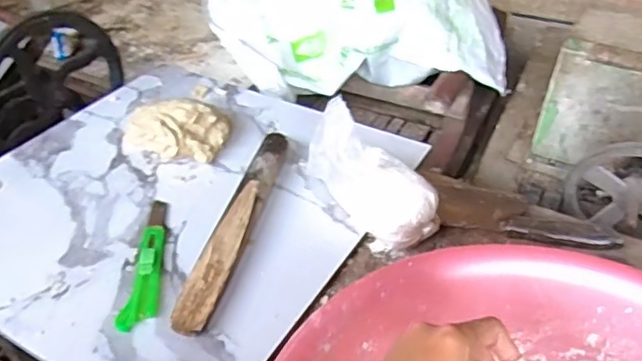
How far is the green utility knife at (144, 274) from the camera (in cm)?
63.2
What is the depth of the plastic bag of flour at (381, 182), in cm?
66.4
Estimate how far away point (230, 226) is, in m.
0.639
